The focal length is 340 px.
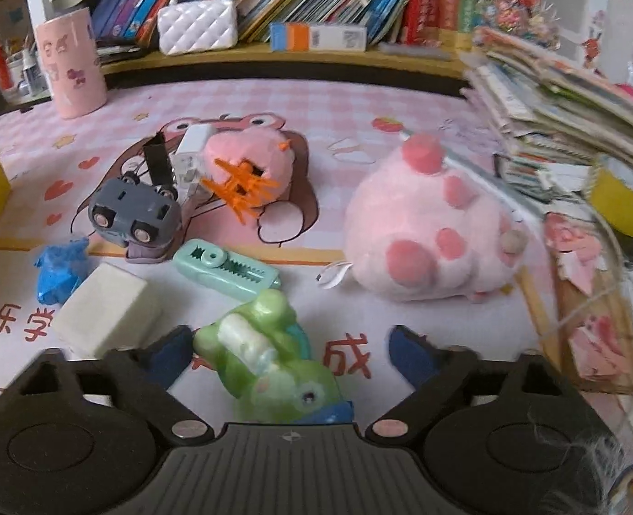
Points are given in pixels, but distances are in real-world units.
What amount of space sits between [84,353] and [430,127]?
16.21 inches

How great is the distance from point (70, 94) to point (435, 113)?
0.532 m

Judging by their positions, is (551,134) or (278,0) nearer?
(551,134)

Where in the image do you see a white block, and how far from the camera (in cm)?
(107,311), 15.6 cm

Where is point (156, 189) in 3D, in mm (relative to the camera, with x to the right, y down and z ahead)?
(-108, -46, 210)

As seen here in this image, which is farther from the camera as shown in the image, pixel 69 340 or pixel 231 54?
pixel 231 54

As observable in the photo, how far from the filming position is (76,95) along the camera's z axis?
1.223 ft

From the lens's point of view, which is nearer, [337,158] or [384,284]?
[384,284]

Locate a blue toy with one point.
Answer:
(59, 272)

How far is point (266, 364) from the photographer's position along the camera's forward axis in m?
0.131

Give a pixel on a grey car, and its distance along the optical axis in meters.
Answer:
(132,214), 0.190 meters

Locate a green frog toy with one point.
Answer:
(270, 356)

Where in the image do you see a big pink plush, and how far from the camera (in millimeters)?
[430,228], 162 millimeters

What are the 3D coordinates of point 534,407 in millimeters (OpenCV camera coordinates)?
(48, 33, 58)

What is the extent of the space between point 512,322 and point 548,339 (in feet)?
0.107

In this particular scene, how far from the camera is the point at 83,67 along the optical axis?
355mm

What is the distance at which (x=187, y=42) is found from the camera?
441mm

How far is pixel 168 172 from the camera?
0.885ft

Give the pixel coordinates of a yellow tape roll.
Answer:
(622, 201)

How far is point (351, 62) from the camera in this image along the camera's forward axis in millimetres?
473

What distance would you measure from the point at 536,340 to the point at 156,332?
24.4cm

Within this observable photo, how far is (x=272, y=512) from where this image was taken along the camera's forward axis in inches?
1.51

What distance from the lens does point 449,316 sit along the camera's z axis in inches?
8.00
